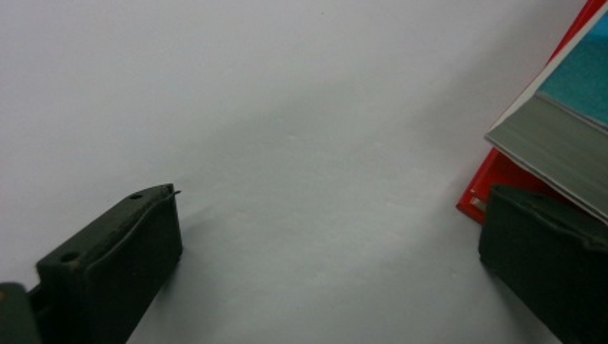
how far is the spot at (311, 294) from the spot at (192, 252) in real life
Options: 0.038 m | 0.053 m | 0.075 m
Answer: 0.038 m
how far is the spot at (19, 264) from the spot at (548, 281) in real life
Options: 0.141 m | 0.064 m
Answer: 0.141 m
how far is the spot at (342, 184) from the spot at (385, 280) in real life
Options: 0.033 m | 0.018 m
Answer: 0.033 m
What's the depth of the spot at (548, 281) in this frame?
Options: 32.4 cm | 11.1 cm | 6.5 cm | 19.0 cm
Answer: 6.5 cm
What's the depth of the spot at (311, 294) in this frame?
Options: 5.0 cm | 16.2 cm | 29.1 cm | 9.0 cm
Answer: 9.0 cm
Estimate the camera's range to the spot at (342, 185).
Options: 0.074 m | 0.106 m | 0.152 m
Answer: 0.106 m
